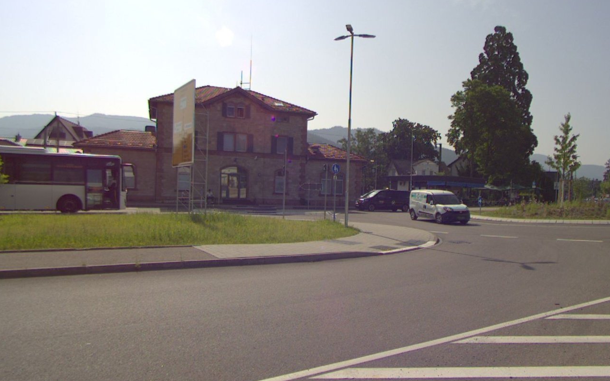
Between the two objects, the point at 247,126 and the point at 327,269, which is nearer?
the point at 327,269

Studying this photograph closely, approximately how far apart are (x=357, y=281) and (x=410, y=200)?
21542 mm

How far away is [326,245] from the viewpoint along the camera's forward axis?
1306cm

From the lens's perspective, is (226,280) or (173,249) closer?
(226,280)

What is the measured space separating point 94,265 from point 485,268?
8172mm

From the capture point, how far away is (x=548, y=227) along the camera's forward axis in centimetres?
2106

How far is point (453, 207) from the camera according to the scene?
26245mm

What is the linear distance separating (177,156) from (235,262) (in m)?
12.3

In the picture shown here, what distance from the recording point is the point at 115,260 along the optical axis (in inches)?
379

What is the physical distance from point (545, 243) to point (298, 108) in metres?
32.3

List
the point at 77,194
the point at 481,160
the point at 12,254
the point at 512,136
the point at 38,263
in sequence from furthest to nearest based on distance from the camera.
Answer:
1. the point at 481,160
2. the point at 512,136
3. the point at 77,194
4. the point at 12,254
5. the point at 38,263

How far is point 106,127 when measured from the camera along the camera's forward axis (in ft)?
139

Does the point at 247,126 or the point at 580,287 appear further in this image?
the point at 247,126

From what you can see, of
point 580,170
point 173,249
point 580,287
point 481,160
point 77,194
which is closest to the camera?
point 580,287

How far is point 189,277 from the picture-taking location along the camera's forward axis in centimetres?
863

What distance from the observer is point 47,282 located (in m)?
7.85

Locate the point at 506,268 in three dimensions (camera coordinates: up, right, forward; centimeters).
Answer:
(-165, 440, 1023)

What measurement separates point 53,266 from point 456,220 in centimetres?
2090

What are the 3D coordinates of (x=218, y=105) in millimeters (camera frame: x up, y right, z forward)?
(7468, -7891, 43167)

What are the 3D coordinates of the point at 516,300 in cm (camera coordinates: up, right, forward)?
(-157, 314, 693)

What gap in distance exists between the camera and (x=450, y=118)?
216 feet

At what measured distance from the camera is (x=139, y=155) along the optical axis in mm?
41568

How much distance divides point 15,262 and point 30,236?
7.80 feet
